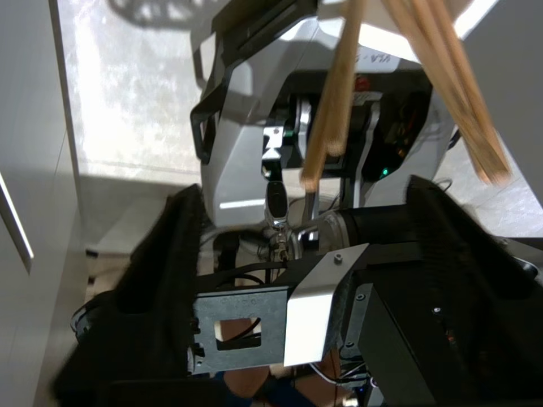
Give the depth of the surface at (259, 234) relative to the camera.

Roughly 145.4 centimeters.

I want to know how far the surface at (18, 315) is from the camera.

I'd say 61.0 centimeters.

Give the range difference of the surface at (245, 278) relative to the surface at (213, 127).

Depth difference is -29.1 centimeters.

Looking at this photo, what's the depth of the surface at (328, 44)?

Roughly 54.3 centimeters.

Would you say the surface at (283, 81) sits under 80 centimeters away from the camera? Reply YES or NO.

YES

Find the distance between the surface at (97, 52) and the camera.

I'd estimate 77.3 centimeters.

